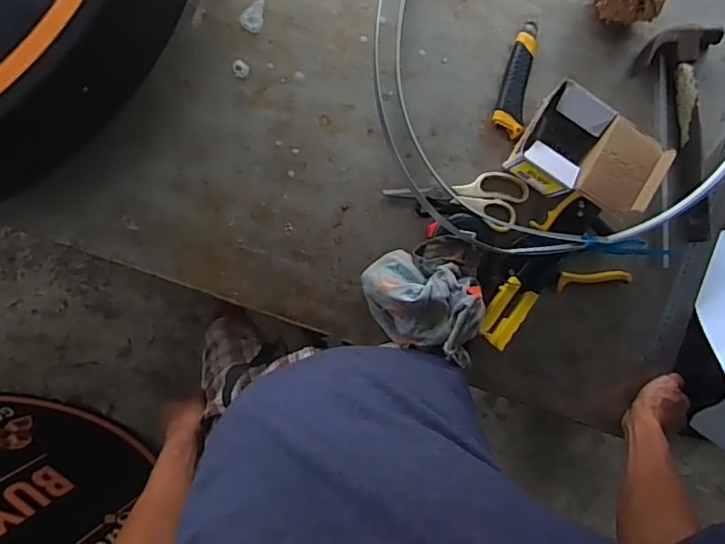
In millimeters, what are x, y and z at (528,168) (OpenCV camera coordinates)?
(209, -130, 650)

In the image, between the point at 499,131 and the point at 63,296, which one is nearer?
the point at 499,131

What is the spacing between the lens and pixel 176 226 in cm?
68.5

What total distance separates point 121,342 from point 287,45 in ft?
3.36

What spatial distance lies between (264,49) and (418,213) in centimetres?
28.3

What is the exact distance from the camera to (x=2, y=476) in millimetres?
1193

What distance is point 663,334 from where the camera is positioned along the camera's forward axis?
71.9cm

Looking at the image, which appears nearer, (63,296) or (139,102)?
(139,102)

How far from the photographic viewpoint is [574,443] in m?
1.50

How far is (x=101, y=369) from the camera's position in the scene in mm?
1430

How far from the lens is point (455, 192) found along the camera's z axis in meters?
0.68

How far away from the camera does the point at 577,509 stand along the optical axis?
1.48m

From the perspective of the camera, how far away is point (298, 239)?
694 mm

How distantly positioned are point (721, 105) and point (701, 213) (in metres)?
0.16

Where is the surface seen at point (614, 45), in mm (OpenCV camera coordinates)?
(353, -318, 715)

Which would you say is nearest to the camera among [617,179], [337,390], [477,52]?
[337,390]

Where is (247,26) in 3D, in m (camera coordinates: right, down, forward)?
(-0.142, -0.308, 0.681)

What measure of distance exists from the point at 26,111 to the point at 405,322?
0.51 meters

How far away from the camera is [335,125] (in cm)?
69.2

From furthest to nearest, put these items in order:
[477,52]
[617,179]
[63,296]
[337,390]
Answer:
[63,296], [477,52], [617,179], [337,390]

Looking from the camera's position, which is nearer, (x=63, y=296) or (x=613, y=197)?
(x=613, y=197)

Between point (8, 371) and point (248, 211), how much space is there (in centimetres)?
107.3

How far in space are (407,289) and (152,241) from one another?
0.32 m
